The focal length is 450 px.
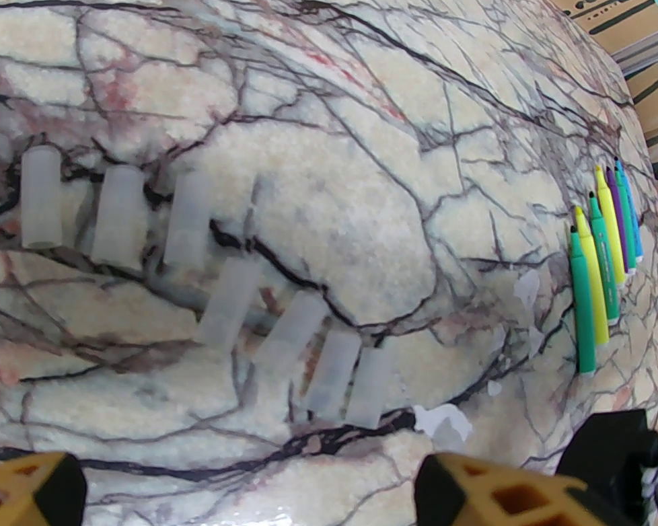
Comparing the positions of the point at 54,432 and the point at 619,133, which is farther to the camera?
the point at 619,133

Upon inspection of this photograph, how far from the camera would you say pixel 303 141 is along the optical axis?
0.206 m

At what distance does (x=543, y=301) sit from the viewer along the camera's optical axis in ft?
0.968

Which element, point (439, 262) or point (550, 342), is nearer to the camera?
point (439, 262)

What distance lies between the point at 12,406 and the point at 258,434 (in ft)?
0.322

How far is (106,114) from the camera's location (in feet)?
0.522

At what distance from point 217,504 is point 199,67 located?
19.0cm

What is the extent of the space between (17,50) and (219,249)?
0.128 meters

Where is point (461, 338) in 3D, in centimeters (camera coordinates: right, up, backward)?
(7.5, -4.2, -24.2)

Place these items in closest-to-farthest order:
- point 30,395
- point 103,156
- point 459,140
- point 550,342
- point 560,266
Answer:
1. point 30,395
2. point 103,156
3. point 459,140
4. point 550,342
5. point 560,266

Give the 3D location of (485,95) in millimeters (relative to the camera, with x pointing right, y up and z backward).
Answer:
(120, 121, -299)

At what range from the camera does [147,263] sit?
6.31 inches

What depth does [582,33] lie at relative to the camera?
0.510m

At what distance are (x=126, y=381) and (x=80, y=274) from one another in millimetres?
44

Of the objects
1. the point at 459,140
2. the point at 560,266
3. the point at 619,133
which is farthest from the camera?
the point at 619,133

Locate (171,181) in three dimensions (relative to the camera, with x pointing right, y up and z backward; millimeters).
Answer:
(-62, 33, -170)

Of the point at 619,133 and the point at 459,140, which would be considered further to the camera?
the point at 619,133

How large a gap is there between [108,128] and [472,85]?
0.807 feet

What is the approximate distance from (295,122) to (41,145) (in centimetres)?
11.5

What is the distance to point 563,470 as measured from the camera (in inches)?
5.54

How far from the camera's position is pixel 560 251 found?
319mm

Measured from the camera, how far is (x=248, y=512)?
16.6 cm

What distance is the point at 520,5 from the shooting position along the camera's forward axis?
1.284 feet
